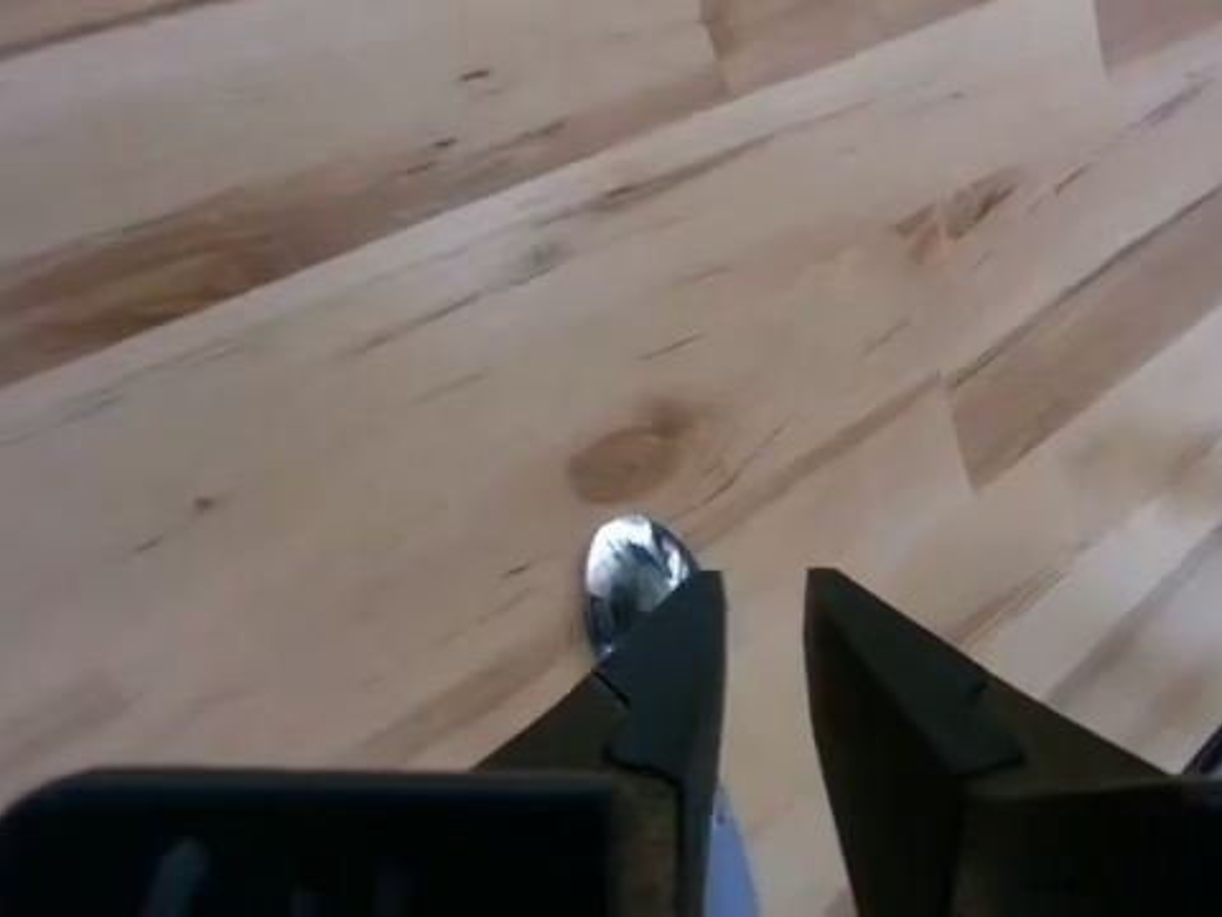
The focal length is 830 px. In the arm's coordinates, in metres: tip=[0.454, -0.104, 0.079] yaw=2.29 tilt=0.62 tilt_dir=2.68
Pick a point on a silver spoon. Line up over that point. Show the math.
Silver spoon: pixel (637, 559)
Where the gripper would land: (537, 515)
Offset right in the image ≈ 0.023 m
Offset up in the image ≈ -0.012 m
Image right, in the arm's axes = (cos(yaw), sin(yaw)) = (cos(2.29), sin(2.29)) = (-0.659, 0.752)
Image up, in the arm's axes = (-sin(yaw), cos(yaw)) = (-0.752, -0.659)
Move = offset right · image right + offset up · image up = 0.023 · (-0.659, 0.752) + (-0.012) · (-0.752, -0.659) = (-0.006, 0.025) m
Goal = tip + move = (0.454, -0.104) + (-0.006, 0.025) = (0.448, -0.079) m
Distance to move = √((-0.006)² + 0.025²) = 0.026 m
Lined up before the move (within 0.02 m)? 0.026 ≥ 0.02, so no
